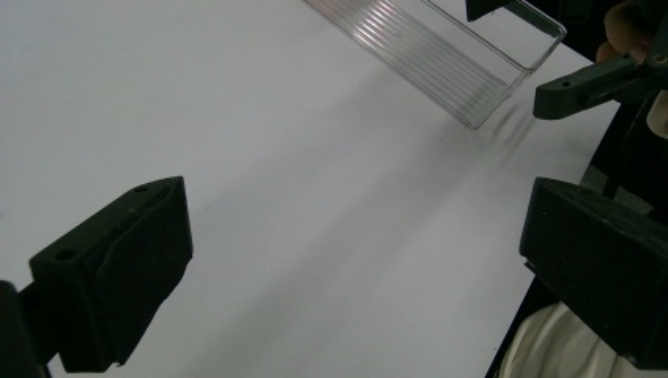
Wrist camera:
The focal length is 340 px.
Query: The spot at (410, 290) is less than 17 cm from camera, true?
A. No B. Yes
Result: A. No
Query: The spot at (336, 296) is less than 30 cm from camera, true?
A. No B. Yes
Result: B. Yes
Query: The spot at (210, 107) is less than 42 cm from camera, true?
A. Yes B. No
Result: A. Yes
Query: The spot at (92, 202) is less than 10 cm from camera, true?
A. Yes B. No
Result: B. No
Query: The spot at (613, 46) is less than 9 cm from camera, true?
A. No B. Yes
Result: A. No
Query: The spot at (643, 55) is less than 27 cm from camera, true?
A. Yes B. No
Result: A. Yes
